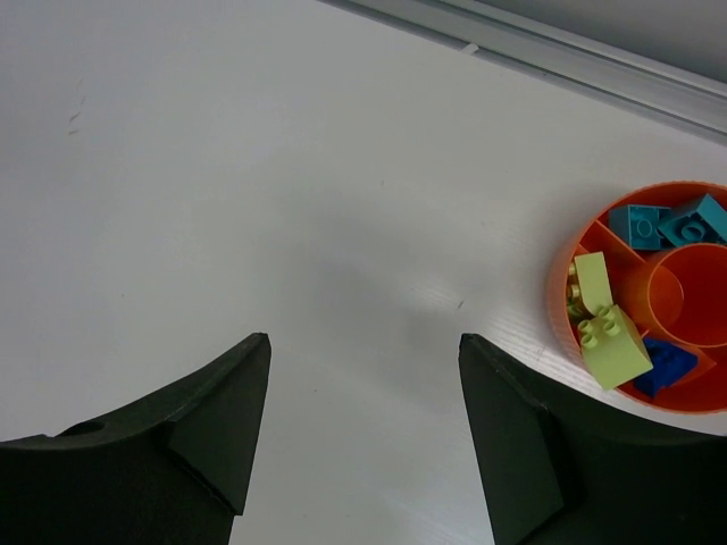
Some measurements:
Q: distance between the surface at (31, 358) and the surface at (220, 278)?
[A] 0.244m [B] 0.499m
A

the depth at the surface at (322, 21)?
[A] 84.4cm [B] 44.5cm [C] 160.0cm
B

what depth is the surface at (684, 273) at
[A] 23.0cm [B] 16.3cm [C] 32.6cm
C

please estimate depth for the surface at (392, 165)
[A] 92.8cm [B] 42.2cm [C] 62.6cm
B

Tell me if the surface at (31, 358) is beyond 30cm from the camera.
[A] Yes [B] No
A

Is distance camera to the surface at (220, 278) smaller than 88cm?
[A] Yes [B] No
A

